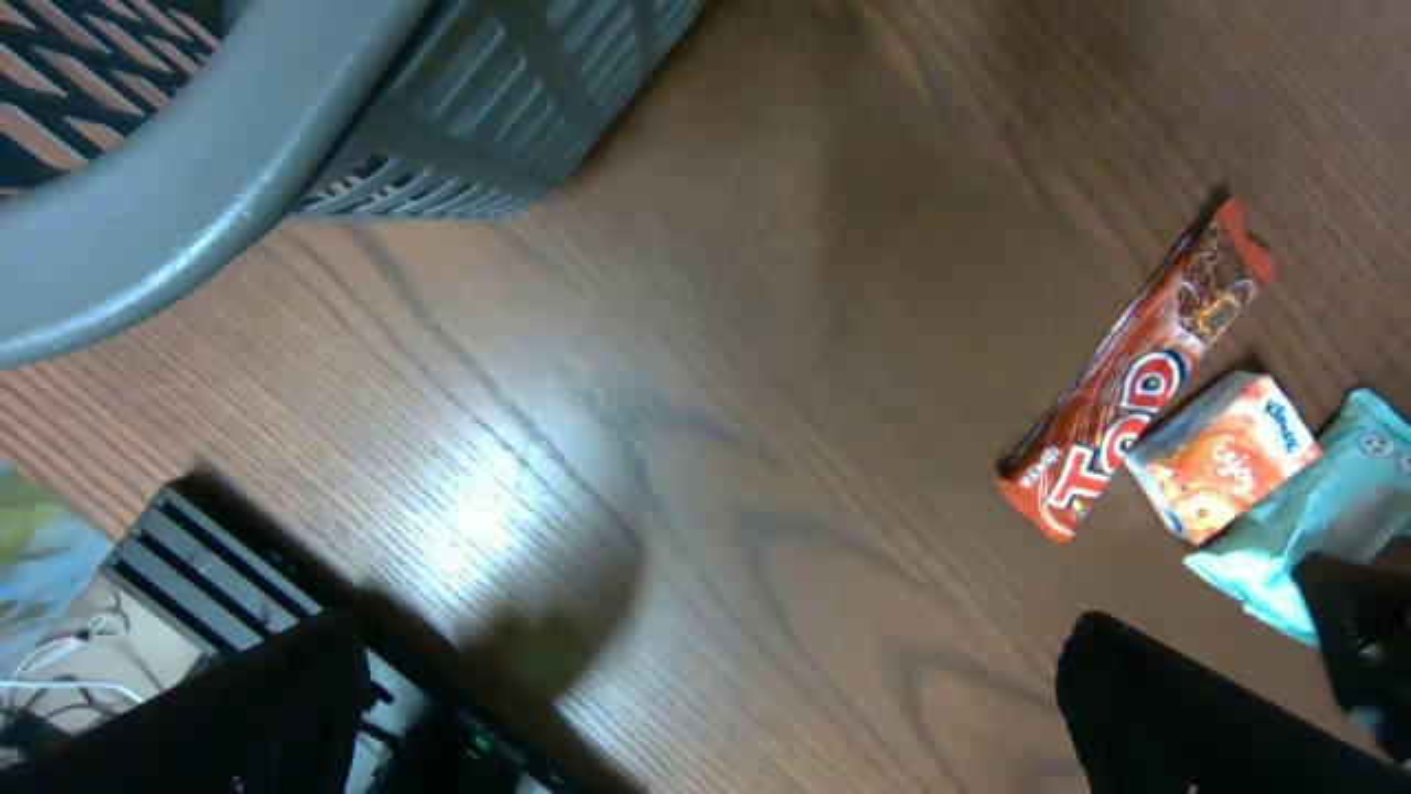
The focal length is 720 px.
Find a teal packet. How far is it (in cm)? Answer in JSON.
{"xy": [1334, 510], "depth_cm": 33.3}
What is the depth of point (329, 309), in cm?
36.0
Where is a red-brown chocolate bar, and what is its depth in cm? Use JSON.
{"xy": [1213, 274], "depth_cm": 33.6}
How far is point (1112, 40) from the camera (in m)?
0.344
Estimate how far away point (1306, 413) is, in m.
0.365
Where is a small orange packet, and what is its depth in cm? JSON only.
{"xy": [1207, 464], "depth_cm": 33.5}
